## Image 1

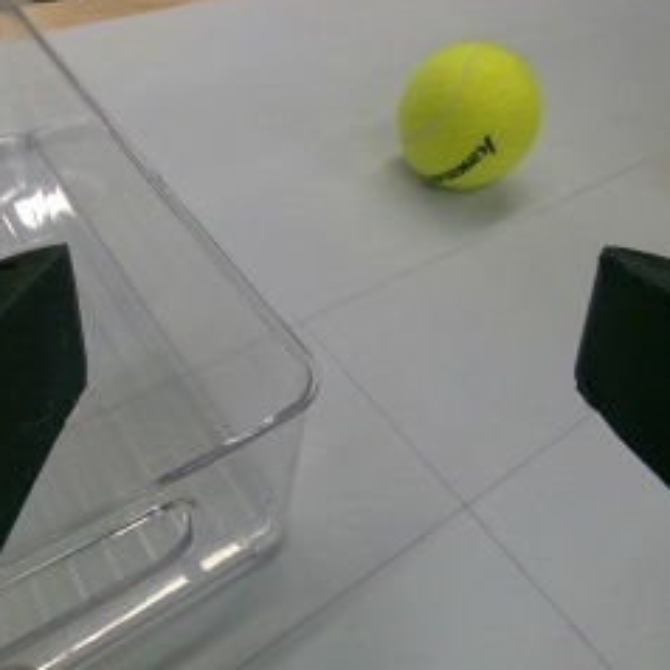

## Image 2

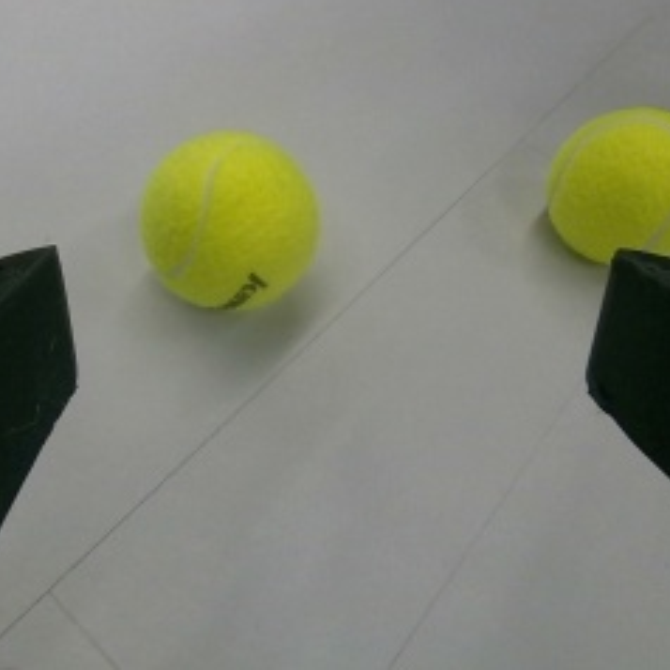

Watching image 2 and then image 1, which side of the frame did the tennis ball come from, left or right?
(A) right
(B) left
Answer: (B)
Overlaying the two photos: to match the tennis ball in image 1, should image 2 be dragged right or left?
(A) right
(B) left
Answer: (A)
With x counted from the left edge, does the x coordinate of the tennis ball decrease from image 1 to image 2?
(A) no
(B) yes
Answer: (B)
